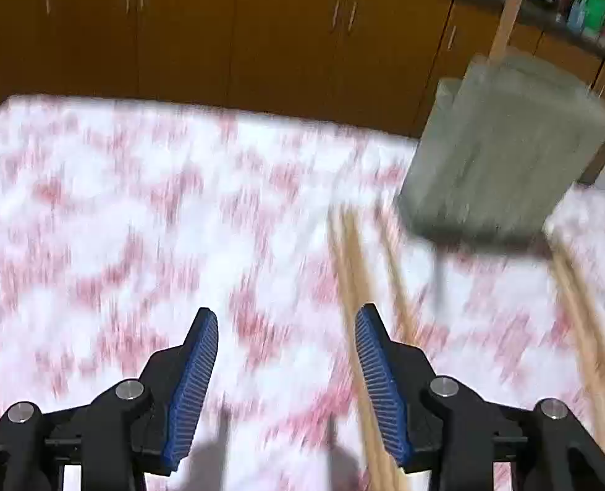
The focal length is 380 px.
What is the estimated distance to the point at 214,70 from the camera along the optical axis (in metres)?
1.29

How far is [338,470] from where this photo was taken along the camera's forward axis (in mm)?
163

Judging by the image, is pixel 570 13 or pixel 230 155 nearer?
pixel 230 155

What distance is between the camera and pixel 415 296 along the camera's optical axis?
247 mm

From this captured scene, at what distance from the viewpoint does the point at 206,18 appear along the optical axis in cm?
113.4

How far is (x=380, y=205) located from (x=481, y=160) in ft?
0.32

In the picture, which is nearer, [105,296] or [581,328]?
[105,296]

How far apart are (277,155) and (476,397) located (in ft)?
0.92

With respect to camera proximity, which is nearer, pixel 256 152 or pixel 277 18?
pixel 256 152

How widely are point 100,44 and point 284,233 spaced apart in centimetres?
140.7

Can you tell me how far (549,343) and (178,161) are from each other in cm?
32.5

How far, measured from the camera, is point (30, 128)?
0.29 metres

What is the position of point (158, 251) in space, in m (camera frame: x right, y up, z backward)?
(-0.092, -0.004, -0.233)

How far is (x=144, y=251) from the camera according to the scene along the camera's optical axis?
23.1 cm

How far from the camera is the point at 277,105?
1401mm

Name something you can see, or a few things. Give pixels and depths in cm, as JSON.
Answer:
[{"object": "pale green perforated holder", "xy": [504, 151], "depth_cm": 21.9}]

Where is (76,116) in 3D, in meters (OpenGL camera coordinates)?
(-0.227, 0.127, -0.320)

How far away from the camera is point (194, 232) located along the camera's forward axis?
9.81 inches
